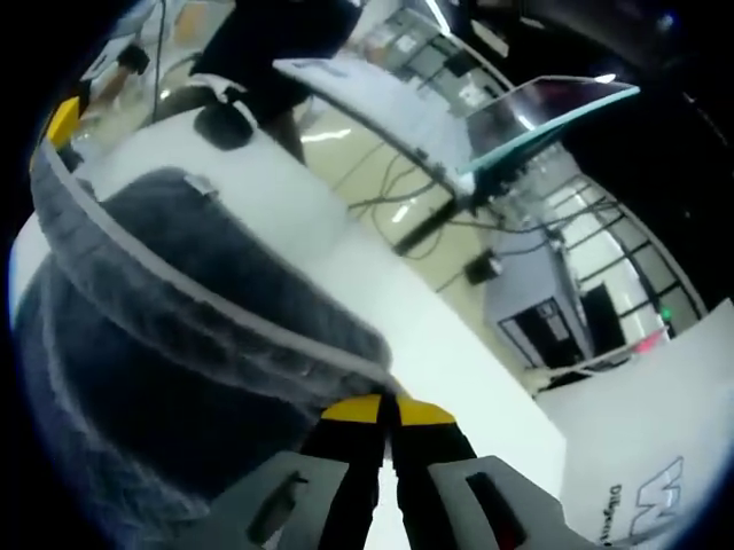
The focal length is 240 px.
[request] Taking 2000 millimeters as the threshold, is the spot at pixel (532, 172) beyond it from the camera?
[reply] yes
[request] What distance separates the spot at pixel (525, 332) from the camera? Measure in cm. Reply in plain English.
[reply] The estimated depth of the spot at pixel (525, 332) from the camera is 175.6 centimeters.
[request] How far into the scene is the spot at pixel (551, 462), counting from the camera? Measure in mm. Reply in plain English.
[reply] The spot at pixel (551, 462) is at a depth of 383 millimeters.
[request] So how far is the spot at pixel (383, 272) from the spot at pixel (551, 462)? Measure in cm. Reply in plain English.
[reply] From the spot at pixel (383, 272) to the spot at pixel (551, 462) it is 64.3 centimeters.
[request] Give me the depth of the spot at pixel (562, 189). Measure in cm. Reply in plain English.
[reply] Measured from the camera, the spot at pixel (562, 189) is 401.8 centimeters away.
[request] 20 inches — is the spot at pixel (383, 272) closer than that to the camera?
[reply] yes
